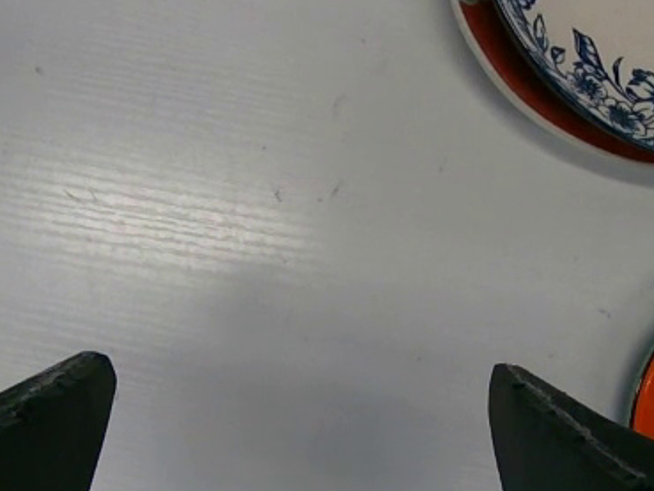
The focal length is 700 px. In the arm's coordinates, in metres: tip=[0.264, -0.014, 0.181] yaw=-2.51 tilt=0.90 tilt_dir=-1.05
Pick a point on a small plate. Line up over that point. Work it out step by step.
Small plate: at (514, 77)
Spot straight below the gripper: (262, 339)
Gap right in the image ≈ 0.105 m
Gap up in the image ≈ 0.114 m
Image right, in the arm's axes = (cos(yaw), sin(yaw)) = (cos(-2.51), sin(-2.51)) = (-0.807, -0.590)
Image up, in the arm's axes = (-sin(yaw), cos(yaw)) = (0.590, -0.807)
Move = gap right · image right + gap up · image up = 0.105 · (-0.807, -0.590) + 0.114 · (0.590, -0.807) = (-0.017, -0.154) m
New position = tip + move = (0.264, -0.014) + (-0.017, -0.154) = (0.247, -0.168) m
Distance to move = √((-0.017)² + (-0.154)²) = 0.155 m
Lined up already (within 0.02 m)? 0.155 ≥ 0.02, so no
